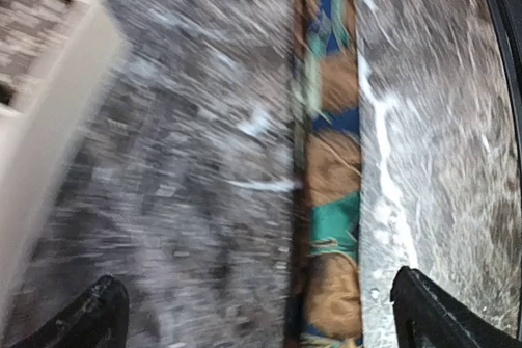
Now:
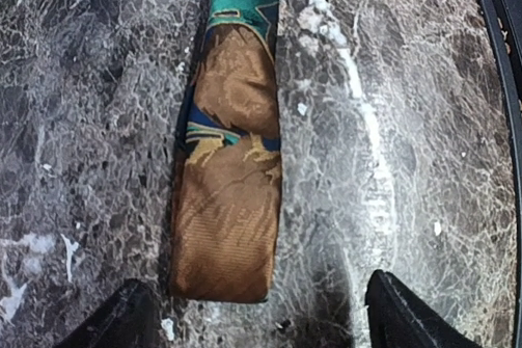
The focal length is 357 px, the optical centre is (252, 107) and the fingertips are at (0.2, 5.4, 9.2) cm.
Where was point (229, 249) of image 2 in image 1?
out of view
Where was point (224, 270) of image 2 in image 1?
out of view
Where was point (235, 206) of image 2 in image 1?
out of view
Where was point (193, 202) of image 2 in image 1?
out of view
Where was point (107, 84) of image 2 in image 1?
[217, 280]
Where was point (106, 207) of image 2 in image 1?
out of view
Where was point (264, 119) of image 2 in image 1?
[353, 323]
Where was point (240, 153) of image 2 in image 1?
out of view
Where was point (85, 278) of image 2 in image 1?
out of view
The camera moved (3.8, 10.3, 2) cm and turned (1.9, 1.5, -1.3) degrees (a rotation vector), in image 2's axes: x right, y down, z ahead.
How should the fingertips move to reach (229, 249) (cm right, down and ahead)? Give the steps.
Same point in image 1: out of view, so can't triangulate
Depth: about 9.9 cm
Right of the camera: about -0.7 cm
Down from the camera: about 4.2 cm
Offset = (right, down, depth) - fingertips = (-0.7, 4.2, 9.9) - (0.2, 5.4, 9.2) = (-0.9, -1.2, 0.7) cm
If I closed now, would that point be between the fingertips? maybe
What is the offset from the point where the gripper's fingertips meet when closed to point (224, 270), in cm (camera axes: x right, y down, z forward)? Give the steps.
Same point in image 1: out of view, so can't triangulate
Depth: about 9.8 cm
Right of the camera: about -0.8 cm
Down from the camera: about 4.8 cm
Offset = (right, down, depth) - fingertips = (-0.8, 4.8, 9.8) - (0.2, 5.4, 9.2) = (-1.0, -0.6, 0.6) cm
If I closed now, would that point be between the fingertips? maybe
